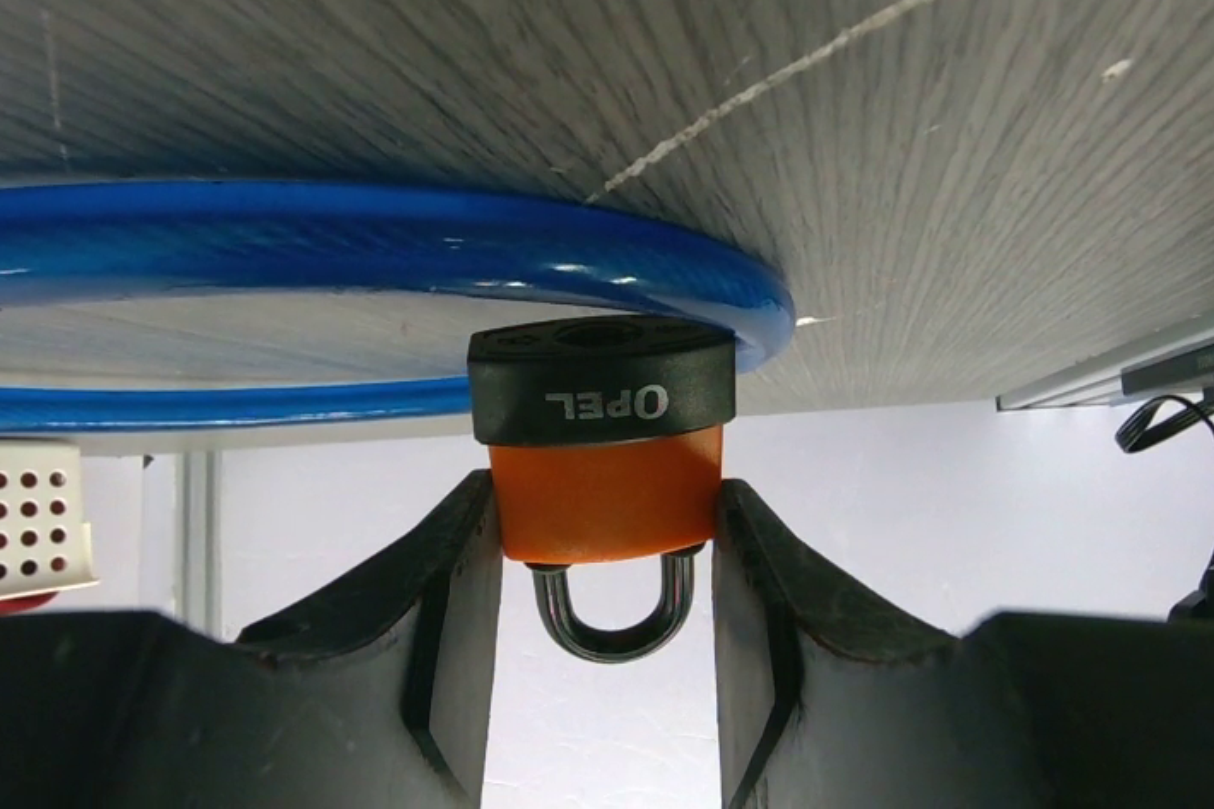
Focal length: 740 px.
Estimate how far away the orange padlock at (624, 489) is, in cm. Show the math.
True span ~ 3.9 cm
Edges: (495, 489), (717, 489)
Apparent span = 717 - 495 = 222 px
Depth = focal length * true span / apparent span = 740 * 3.9 / 222 = 13.0 cm
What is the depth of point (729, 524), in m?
0.116
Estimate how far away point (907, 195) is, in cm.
9.6
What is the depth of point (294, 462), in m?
0.724
